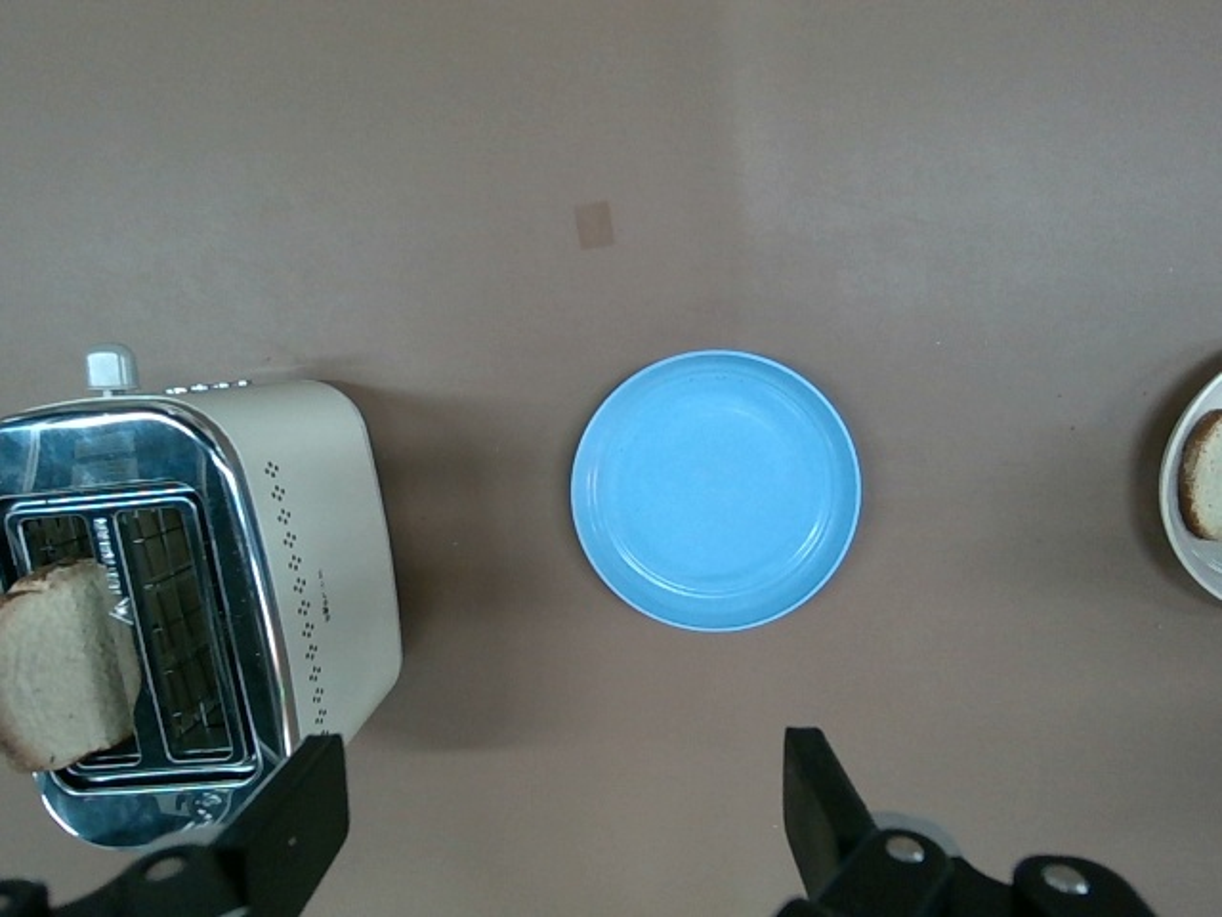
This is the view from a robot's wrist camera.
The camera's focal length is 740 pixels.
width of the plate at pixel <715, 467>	20cm
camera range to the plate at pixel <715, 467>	52cm
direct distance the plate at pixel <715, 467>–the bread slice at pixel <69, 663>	39cm
